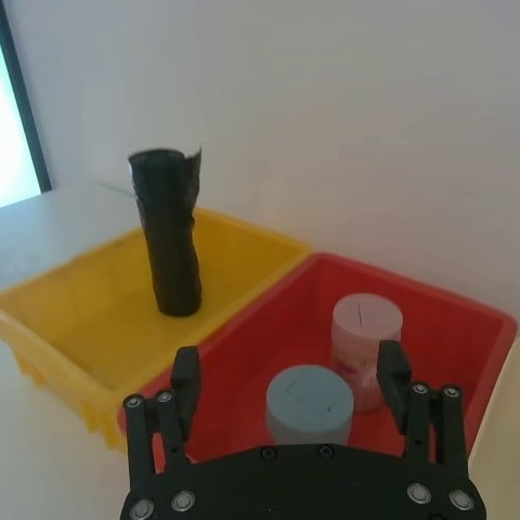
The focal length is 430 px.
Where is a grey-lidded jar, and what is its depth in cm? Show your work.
Position in the image: (311, 400)
Edge pixels: (265, 404), (353, 404)
Size in the image = 353 - 265 = 88 px
Physical size ~ 5.1 cm
Depth = focal length * physical size / size in the image = 430 * 5.1 / 88 = 24.9 cm
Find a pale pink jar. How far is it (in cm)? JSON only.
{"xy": [366, 330], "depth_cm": 30.1}
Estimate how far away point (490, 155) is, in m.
0.338
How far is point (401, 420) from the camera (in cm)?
14.2
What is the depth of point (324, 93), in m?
0.406
